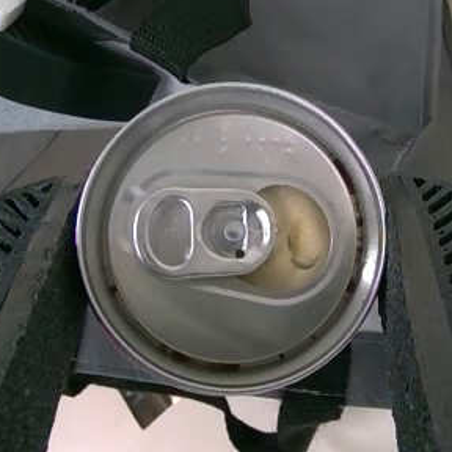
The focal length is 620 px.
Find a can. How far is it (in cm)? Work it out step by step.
Pixel: (231, 228)
Edges: (231, 83), (231, 393)
Apparent span = 393 − 83 = 310 px
Physical span ≈ 5.3 cm
Depth = focal length × physical span / apparent span = 620 × 5.3 / 310 = 10.6 cm
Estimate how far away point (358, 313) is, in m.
0.105
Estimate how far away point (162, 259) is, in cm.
10.4
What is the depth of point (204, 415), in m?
0.413
